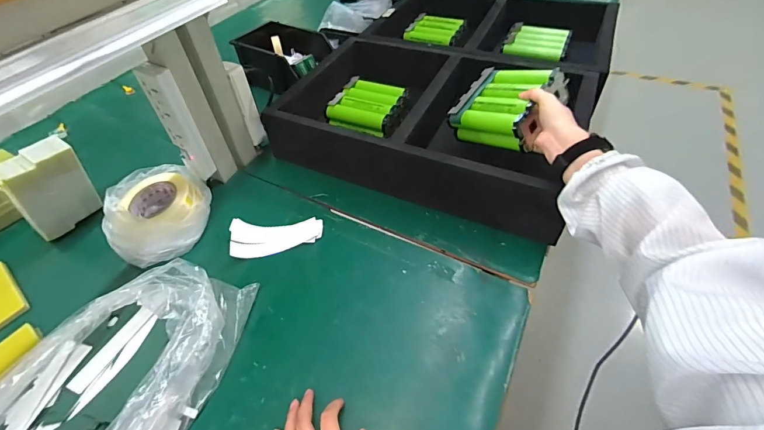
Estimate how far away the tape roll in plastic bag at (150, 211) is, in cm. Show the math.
Endpoints: (103, 214), (210, 214)
Real span ≈ 19.0 cm
Span in pixels = 210 − 103 = 107 px
Focal length ≈ 380 px
Depth = focal length × real span ÷ span in pixels = 380 × 19.0 ÷ 107 = 67.5 cm
